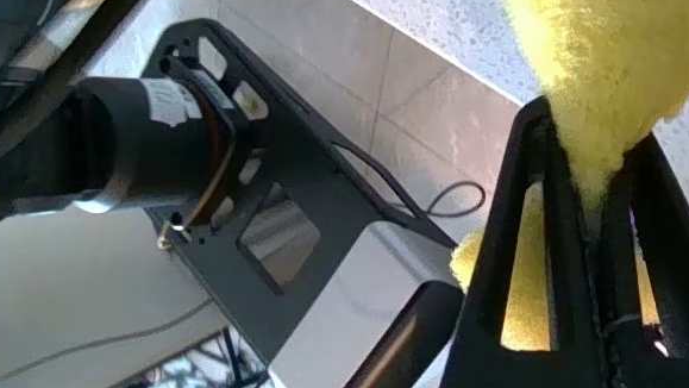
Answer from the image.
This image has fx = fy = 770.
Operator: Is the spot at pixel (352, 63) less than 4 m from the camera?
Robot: Yep
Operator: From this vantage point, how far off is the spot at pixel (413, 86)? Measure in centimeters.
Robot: 166.4 cm
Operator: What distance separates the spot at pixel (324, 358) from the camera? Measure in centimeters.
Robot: 51.6 cm
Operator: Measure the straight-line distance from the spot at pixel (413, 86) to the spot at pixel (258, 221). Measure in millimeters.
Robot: 1155 mm
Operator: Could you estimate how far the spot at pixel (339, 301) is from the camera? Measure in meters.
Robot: 0.506 m
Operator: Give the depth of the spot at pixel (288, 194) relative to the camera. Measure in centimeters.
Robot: 53.9 cm
